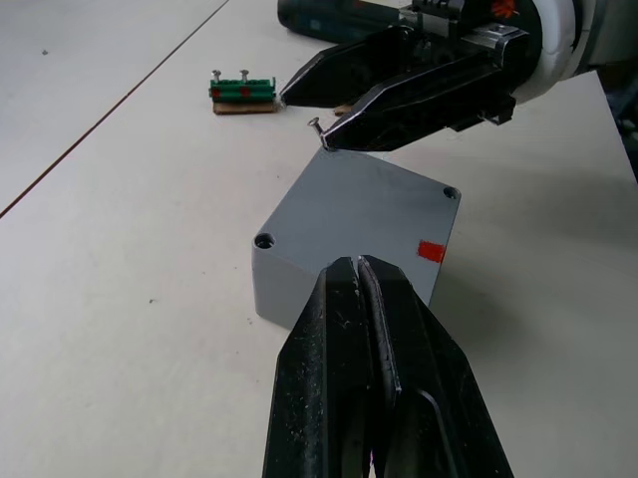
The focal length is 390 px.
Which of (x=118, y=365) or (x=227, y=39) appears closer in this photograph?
(x=118, y=365)

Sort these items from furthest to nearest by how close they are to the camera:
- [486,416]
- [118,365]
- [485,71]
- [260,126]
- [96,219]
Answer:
1. [260,126]
2. [96,219]
3. [118,365]
4. [485,71]
5. [486,416]

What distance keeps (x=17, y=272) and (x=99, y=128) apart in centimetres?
11.4

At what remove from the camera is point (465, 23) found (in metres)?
0.155

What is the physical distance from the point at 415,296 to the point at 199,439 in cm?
12.7

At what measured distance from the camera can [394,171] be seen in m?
0.180

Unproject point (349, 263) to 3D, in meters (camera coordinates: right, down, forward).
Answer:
(0.007, 0.006, 0.092)

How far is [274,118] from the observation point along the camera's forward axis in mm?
291

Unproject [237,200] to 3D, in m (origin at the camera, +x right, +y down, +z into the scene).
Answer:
(-0.050, -0.023, 0.238)

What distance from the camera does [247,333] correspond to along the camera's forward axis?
18.7cm

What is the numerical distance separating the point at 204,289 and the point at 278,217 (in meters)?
0.066

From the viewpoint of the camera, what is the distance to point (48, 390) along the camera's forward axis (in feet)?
0.533

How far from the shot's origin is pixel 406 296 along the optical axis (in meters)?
0.074

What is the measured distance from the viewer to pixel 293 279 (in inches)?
6.11

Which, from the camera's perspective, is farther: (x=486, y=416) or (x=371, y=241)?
(x=371, y=241)

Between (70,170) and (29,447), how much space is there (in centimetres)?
15.4

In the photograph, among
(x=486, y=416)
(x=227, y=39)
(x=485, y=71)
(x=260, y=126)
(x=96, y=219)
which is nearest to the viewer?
(x=486, y=416)

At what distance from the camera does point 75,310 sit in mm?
185

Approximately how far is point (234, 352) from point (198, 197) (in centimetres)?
10.0

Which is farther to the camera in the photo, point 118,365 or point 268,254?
point 118,365

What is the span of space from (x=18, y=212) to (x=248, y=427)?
0.172 metres

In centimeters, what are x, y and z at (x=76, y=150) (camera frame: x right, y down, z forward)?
(-15.4, -5.6, 24.7)

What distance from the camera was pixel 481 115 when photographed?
0.157 meters
